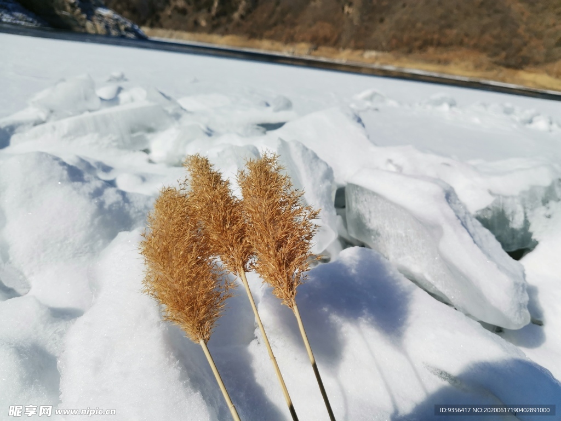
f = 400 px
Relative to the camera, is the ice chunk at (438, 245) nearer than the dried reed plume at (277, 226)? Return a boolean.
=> False
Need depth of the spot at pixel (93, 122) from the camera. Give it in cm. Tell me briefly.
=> Around 124.1 centimetres.
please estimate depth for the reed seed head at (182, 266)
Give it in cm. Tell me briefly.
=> About 49.0 centimetres from the camera.
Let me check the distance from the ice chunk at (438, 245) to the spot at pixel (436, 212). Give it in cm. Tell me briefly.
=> Approximately 7.4 centimetres.
